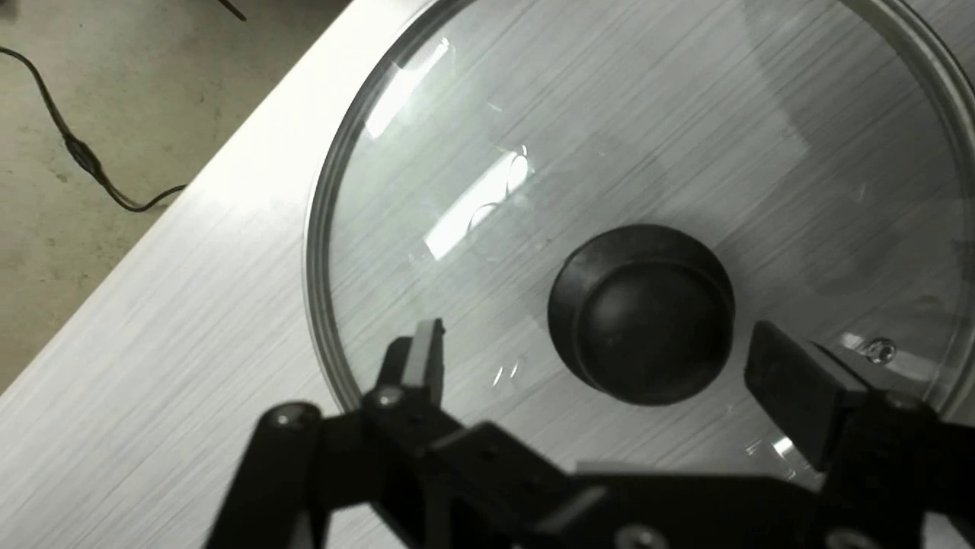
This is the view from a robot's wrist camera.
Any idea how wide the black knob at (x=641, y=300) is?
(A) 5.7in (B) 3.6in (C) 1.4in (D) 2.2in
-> D
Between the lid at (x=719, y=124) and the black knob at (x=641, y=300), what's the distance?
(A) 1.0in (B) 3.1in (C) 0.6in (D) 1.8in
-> B
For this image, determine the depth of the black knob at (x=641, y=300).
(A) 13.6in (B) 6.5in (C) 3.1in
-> B
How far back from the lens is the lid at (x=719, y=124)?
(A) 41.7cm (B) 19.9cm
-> B
